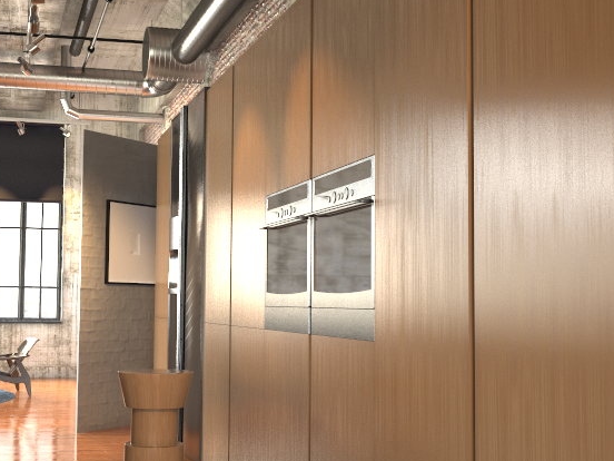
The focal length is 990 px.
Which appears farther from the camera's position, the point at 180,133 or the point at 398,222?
the point at 180,133

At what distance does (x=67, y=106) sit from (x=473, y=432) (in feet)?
39.8

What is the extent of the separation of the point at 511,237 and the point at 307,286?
6.81 feet

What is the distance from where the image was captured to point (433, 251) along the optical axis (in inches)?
144

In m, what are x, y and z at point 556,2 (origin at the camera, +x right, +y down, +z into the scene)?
(0.72, -0.66, 2.92)

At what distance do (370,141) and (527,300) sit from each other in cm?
145

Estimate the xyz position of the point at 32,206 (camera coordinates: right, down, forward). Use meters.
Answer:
(-4.84, -0.42, 17.12)

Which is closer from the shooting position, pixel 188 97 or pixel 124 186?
pixel 124 186

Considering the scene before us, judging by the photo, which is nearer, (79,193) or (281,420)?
(281,420)

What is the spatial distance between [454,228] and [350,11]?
4.94 feet

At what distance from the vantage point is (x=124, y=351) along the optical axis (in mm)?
10542

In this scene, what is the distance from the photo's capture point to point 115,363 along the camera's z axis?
34.2 feet

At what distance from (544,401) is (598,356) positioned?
306mm

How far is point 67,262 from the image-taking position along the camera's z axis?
1713 cm

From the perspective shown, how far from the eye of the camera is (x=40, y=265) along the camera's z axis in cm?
1708

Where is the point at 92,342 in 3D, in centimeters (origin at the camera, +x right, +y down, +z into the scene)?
(-223, 116, 1013)

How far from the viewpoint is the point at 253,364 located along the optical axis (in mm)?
6095

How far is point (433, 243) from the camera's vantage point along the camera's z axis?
367cm

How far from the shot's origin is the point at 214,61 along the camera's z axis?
1177 cm

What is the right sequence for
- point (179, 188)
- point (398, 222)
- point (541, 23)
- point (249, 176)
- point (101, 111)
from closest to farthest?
point (541, 23) → point (398, 222) → point (249, 176) → point (179, 188) → point (101, 111)

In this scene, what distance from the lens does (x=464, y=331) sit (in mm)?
3412

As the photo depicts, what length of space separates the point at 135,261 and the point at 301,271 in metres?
5.82

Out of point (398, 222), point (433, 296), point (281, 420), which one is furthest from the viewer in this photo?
point (281, 420)
